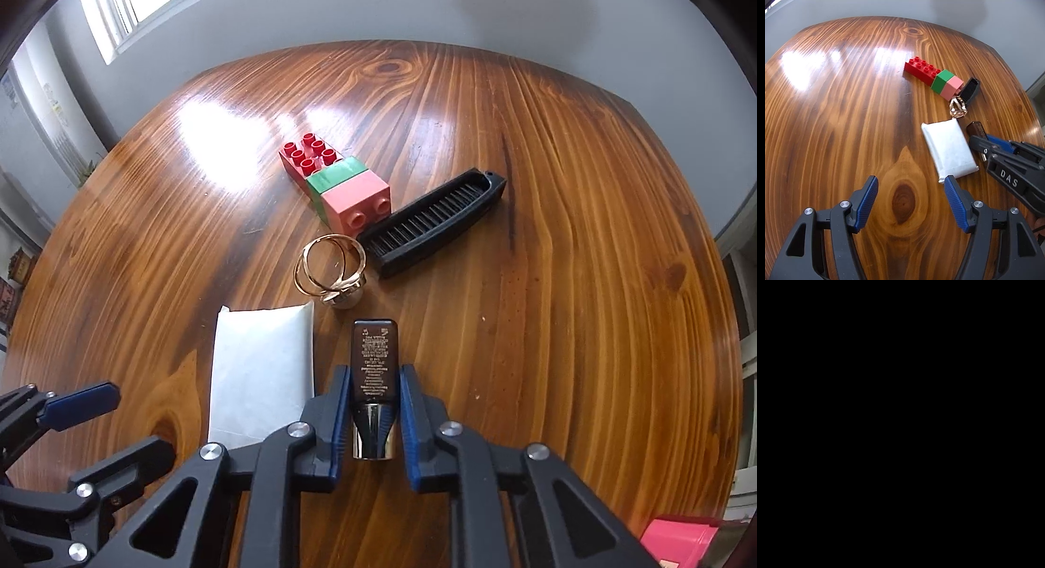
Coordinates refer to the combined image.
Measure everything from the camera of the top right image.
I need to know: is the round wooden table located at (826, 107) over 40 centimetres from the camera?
No
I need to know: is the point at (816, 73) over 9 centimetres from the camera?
Yes
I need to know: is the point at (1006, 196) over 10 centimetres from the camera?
Yes
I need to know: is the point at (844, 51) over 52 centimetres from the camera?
No
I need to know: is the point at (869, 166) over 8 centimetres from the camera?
Yes
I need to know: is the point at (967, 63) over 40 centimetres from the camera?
No
